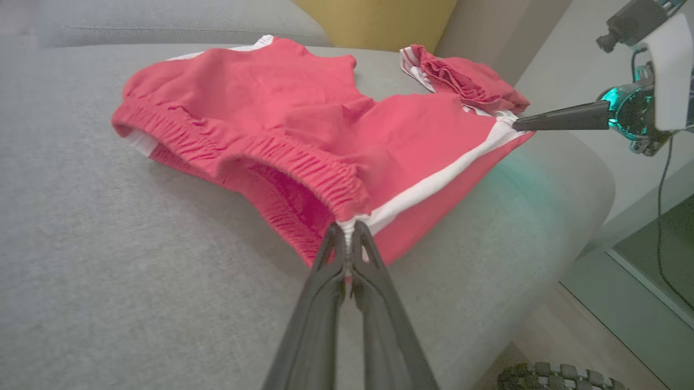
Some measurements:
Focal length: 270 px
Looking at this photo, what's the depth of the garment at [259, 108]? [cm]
23.5 centimetres
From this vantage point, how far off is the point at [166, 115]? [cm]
15.5 centimetres
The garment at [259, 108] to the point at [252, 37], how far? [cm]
41.0 centimetres
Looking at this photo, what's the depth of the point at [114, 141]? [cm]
18.7 centimetres
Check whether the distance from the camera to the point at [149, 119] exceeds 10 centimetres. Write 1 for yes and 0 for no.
1
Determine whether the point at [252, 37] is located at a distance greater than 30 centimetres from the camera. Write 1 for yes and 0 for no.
1
